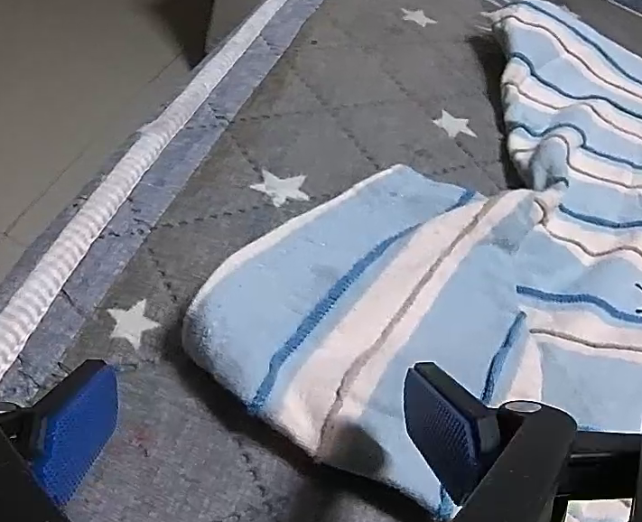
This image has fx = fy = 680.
Along the camera's viewing axis, the spot at pixel [182, 58] is 158.7cm out.
The image puts the spot at pixel [527, 98] at a depth of 35.1cm.
When the spot at pixel [198, 156] and the spot at pixel [456, 410] are compared by camera distance, the farther is the spot at pixel [198, 156].
